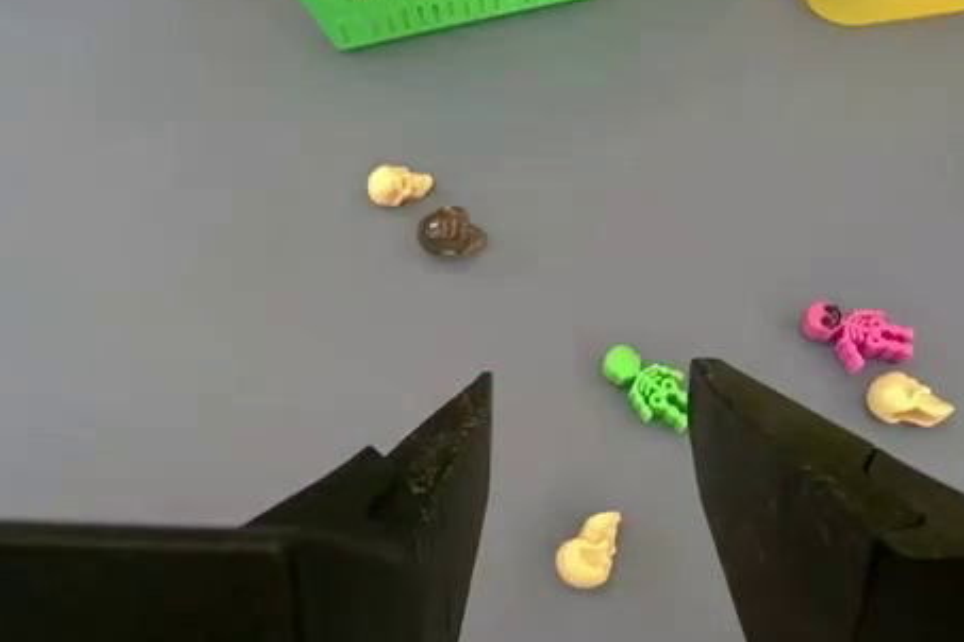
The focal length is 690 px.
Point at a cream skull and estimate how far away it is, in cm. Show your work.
Pixel: (903, 402)
Endpoints: (867, 394), (947, 403)
Size in pixels = sqrt((947 - 867)^2 + (403 - 394)^2) = 81 px
True size ≈ 2.4 cm
Depth = focal length * true size / size in pixels = 690 * 2.4 / 81 = 20.4 cm
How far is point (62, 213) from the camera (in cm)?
28.3
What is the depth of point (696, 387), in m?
0.097
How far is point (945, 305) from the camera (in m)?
0.239
